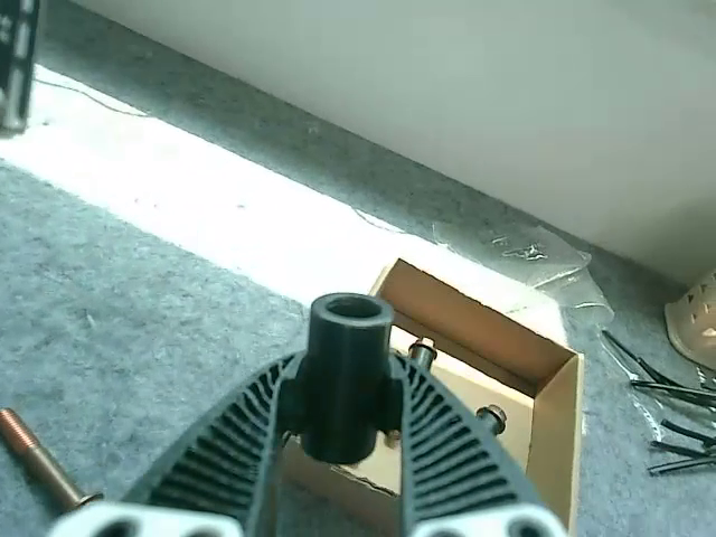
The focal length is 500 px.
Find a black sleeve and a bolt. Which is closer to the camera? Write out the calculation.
Black sleeve: at (348, 375), depth ≈ 10.9 cm
Bolt: at (38, 460), depth ≈ 23.6 cm
Compare the depths: 10.9 < 23.6
Answer: black sleeve
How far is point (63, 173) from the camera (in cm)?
36.0
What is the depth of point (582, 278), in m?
0.433
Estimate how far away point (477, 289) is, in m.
0.430
